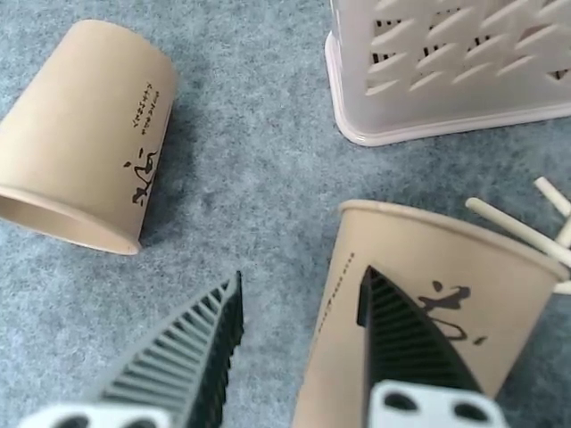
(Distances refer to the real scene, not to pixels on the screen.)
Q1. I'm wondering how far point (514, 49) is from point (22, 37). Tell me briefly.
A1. distance from point (22, 37) to point (514, 49) is roughly 24.4 cm

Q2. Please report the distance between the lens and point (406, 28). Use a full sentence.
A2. In this image, the depth of point (406, 28) is roughly 11.1 cm.

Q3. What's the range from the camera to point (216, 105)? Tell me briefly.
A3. The distance between the lens and point (216, 105) is 19.7 cm.

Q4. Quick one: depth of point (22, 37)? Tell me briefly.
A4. Point (22, 37) appears at a camera distance of 22.4 cm.

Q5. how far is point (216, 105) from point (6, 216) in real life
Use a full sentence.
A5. The vector from point (6, 216) to point (216, 105) has a length of 10.4 cm.

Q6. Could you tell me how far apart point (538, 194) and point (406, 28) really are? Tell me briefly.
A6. From point (538, 194) to point (406, 28) it is 10.0 cm.

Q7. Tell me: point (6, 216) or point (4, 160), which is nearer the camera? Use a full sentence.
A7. Checking point (6, 216) against point (4, 160), the one with less depth is point (4, 160).

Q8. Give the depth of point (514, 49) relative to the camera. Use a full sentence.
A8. In this image, the depth of point (514, 49) is roughly 12.4 cm.

